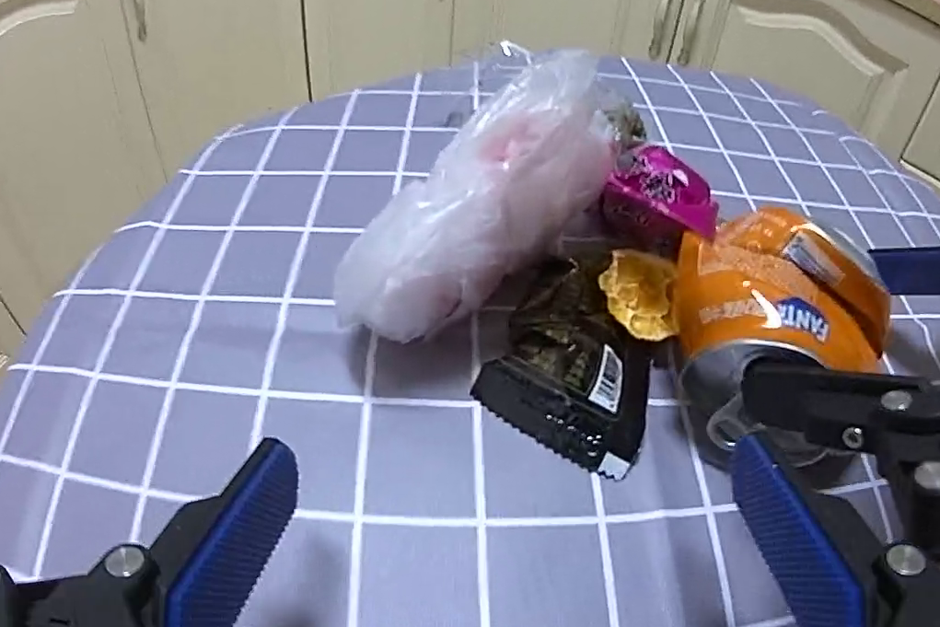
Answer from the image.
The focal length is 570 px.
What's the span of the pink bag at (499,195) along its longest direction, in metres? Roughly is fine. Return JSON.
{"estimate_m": 0.10}
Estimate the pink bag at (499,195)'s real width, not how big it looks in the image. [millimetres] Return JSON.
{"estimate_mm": 41}
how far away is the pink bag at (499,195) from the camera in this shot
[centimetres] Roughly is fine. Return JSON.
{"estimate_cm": 15}
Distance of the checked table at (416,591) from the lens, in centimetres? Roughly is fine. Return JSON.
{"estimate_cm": 13}
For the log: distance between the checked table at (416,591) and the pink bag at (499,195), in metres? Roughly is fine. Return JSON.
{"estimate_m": 0.11}
